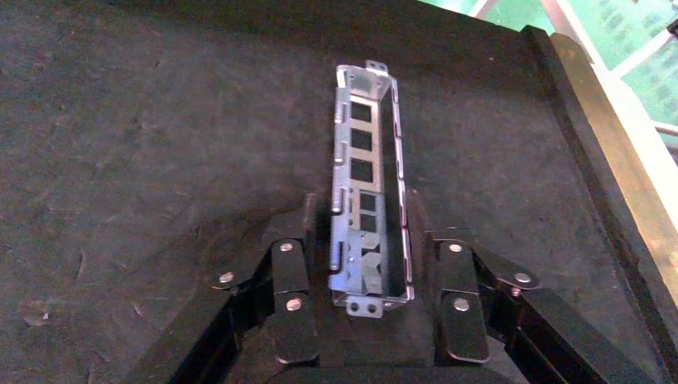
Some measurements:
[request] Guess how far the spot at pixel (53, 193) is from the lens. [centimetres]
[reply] 14.6 centimetres.
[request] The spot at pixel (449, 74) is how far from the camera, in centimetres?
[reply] 26.1 centimetres.
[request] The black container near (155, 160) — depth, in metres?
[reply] 0.166 metres.
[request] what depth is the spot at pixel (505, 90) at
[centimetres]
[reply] 27.5 centimetres.
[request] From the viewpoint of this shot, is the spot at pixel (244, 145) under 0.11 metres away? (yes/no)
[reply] No.
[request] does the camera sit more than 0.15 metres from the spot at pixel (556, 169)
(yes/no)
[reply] Yes.
